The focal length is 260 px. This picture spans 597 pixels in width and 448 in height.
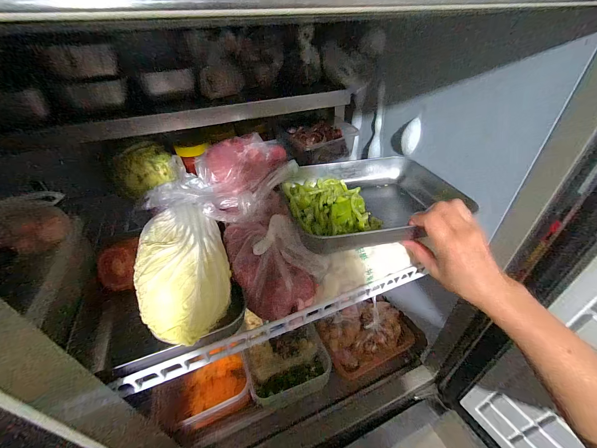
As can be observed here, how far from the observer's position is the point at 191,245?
0.302 meters

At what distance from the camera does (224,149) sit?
1.407 ft

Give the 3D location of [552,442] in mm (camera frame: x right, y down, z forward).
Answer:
(373, 321, 375)

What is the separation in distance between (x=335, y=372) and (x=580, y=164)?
529 mm

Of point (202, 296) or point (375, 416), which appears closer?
point (202, 296)

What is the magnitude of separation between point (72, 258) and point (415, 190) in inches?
19.49

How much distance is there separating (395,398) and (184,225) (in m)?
0.578

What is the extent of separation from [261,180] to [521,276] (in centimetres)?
39.0

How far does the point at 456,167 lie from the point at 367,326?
1.233ft

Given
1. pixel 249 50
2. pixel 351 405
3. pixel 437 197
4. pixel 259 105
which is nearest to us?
pixel 437 197

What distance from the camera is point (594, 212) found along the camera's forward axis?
26.2 centimetres

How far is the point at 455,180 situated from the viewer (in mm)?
389

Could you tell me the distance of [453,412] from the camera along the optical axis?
523mm

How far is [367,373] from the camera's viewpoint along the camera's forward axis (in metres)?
0.564

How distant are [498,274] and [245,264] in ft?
0.942

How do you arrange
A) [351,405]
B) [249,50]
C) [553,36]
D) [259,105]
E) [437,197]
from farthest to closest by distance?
[351,405]
[259,105]
[249,50]
[437,197]
[553,36]

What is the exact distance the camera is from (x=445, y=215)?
28.3cm

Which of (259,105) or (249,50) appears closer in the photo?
(249,50)

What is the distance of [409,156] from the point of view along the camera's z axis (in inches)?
17.42

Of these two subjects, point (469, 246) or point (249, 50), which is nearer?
point (469, 246)

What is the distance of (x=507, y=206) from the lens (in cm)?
32.6

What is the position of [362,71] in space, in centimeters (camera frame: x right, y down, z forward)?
(11.6, -27.6, 46.4)

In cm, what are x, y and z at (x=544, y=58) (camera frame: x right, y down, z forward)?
(25.2, -17.0, 26.2)
